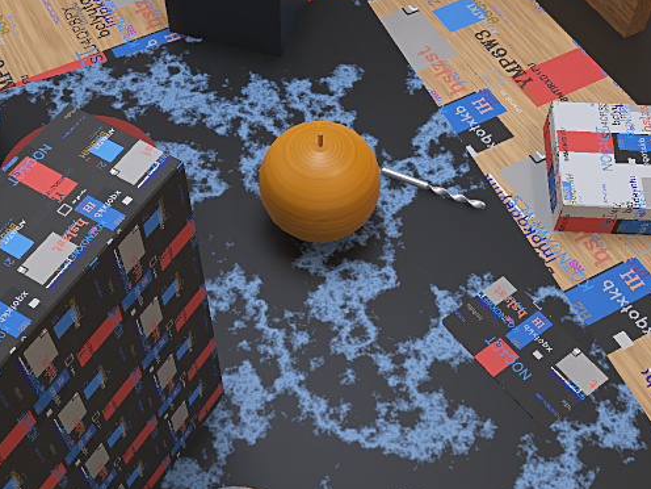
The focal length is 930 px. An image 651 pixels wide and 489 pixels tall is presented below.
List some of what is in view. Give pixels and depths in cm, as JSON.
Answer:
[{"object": "card", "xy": [525, 351], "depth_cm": 53.5}, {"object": "box", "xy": [51, 354], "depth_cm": 32.5}]

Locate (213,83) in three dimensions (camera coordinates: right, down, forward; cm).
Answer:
(-7.9, -11.3, 65.1)

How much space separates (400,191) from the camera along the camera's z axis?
1.969 ft

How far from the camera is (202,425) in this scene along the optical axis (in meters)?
0.51

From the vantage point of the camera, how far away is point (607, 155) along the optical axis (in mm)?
583

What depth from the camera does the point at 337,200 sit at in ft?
1.73

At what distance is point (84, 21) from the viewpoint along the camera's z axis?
0.69 meters

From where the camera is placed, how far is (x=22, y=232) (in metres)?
0.33

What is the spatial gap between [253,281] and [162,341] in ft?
0.52

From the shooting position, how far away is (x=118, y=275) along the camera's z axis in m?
0.34

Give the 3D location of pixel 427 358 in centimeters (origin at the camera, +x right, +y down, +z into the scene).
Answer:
(5.8, 6.5, 53.3)

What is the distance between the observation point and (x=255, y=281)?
56.0 centimetres

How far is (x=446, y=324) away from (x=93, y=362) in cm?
24.8
